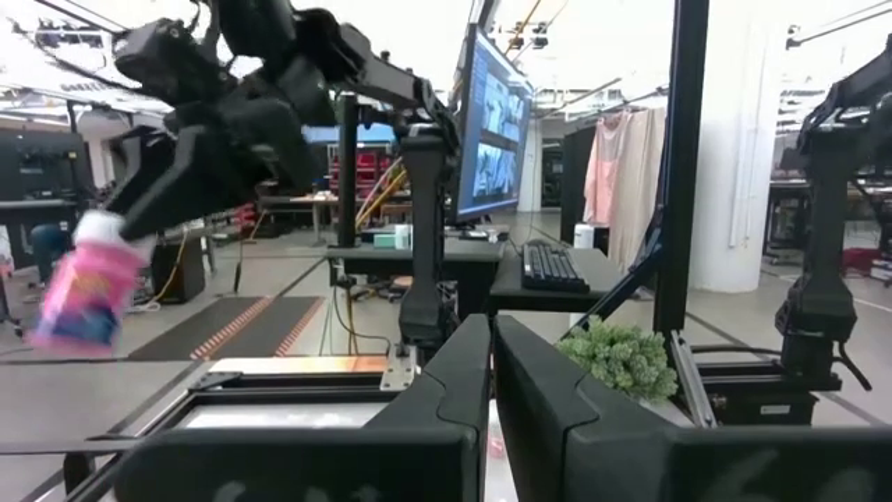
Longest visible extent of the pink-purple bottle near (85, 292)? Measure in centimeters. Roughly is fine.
About 8 cm, I think.
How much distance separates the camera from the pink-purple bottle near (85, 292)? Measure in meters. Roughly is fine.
I'd say 0.25 m.
